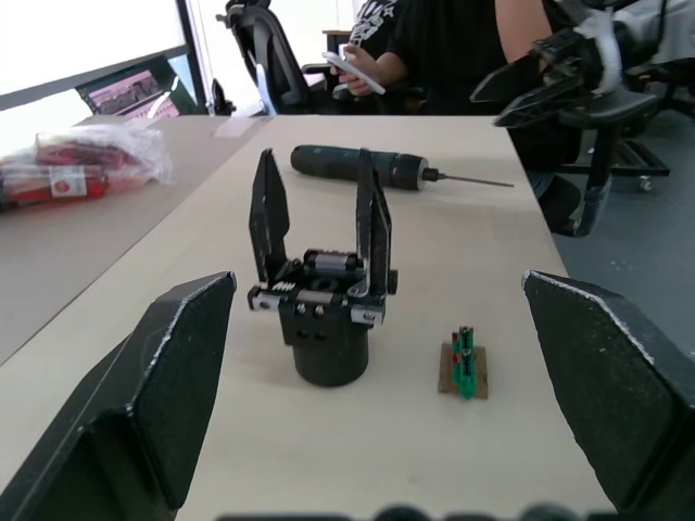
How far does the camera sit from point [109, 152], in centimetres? ~54.5 centimetres
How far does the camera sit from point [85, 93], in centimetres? ~92.1 centimetres
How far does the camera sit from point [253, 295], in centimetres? ~23.8 centimetres
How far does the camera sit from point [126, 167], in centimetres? ~53.4 centimetres
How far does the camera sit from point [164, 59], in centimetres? ~118.3 centimetres
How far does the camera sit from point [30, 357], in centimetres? ~29.1 centimetres
